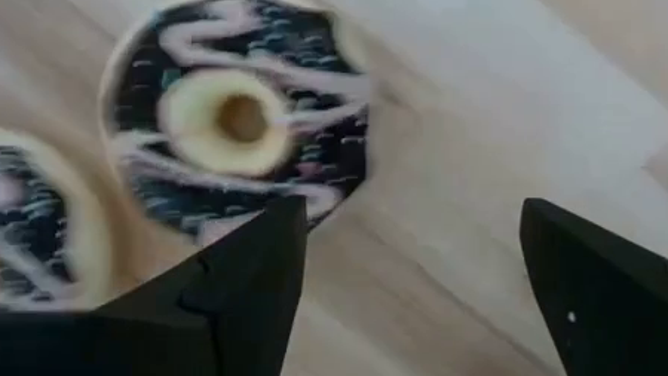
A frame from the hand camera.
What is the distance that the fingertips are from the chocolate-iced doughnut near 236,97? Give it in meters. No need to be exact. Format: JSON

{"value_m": 0.07}

